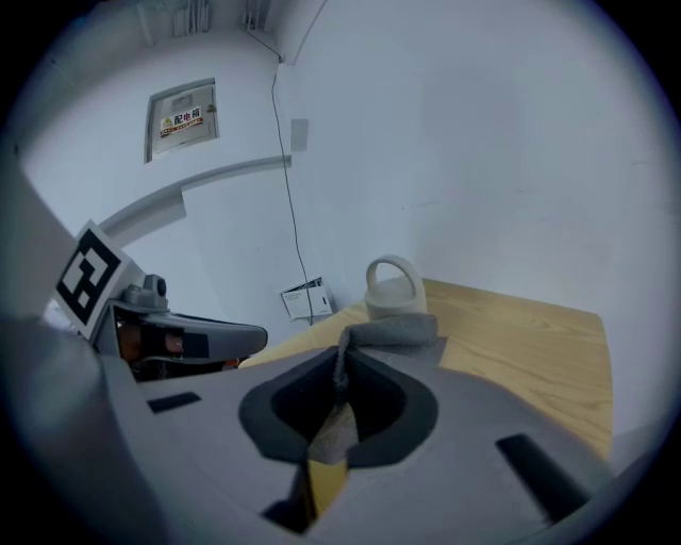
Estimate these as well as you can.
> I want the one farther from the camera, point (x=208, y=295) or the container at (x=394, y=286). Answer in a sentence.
In this photo, of point (x=208, y=295) and the container at (x=394, y=286), the more distant one is point (x=208, y=295).
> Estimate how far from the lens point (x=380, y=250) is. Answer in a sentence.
The camera is separated from point (x=380, y=250) by 64.8 centimetres.
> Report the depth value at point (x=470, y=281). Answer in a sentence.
Point (x=470, y=281) sits 36.7 centimetres from the camera.
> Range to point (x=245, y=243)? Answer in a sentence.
The distance between the lens and point (x=245, y=243) is 82.3 centimetres.
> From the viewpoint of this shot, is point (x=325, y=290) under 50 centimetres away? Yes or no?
no
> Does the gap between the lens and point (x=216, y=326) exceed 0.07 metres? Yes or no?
yes
